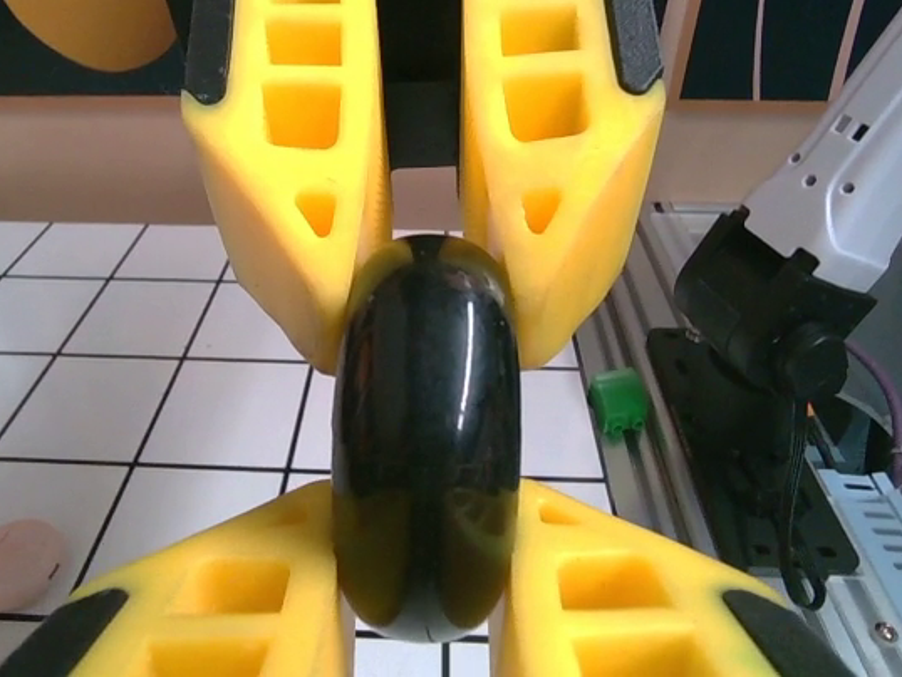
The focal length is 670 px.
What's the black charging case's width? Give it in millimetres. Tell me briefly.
Around 19 millimeters across.

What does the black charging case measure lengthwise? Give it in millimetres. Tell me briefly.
Looks like 43 millimeters.

